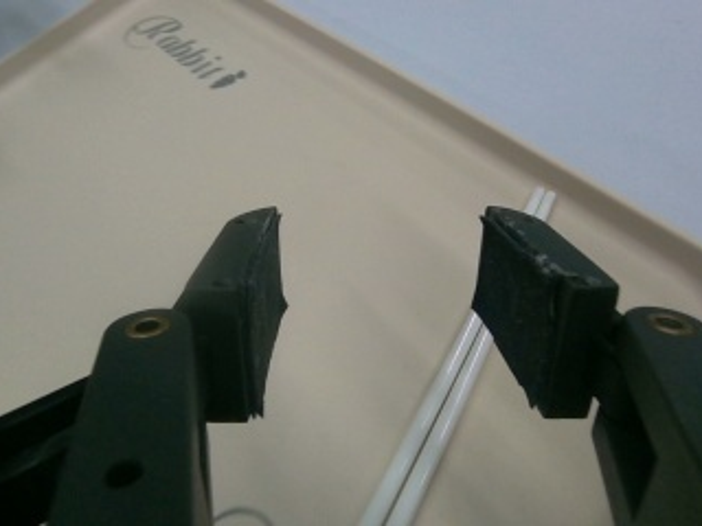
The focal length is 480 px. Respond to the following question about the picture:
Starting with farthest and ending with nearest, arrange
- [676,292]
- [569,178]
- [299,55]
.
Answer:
[299,55] → [569,178] → [676,292]

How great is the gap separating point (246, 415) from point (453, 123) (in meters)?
0.163

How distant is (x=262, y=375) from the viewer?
85mm

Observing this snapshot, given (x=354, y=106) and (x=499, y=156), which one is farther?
(x=354, y=106)

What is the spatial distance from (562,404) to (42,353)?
201 mm

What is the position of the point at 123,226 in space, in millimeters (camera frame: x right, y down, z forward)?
(-105, -17, 221)

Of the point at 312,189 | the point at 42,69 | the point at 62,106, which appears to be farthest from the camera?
the point at 42,69

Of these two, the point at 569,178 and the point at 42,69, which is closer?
the point at 569,178

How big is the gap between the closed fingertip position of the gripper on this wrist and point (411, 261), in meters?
0.070

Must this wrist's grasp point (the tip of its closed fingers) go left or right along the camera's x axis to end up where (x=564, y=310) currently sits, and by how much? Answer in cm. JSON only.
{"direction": "right", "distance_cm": 2.6}

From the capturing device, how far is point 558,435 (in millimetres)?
143

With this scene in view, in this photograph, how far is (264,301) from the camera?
9.0 cm

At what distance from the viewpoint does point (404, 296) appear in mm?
175

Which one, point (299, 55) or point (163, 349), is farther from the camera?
point (299, 55)

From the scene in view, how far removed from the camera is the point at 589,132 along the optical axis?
196 mm

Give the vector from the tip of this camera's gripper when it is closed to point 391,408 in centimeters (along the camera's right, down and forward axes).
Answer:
(0.4, 4.2, 4.5)

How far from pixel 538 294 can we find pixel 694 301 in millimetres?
106

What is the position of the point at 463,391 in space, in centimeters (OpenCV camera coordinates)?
(3.7, 4.2, 15.5)

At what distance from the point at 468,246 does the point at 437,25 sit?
0.134 m

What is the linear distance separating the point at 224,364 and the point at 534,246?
0.059m

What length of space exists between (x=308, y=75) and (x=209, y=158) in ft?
0.216

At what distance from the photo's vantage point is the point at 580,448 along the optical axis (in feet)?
0.459

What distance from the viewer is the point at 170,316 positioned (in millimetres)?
75

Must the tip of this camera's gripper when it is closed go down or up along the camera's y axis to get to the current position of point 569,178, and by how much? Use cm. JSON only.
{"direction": "up", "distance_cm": 3.8}

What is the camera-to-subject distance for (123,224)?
0.221m

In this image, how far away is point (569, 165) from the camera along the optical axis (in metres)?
0.190

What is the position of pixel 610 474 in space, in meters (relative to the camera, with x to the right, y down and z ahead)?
(0.040, 0.032, 0.072)
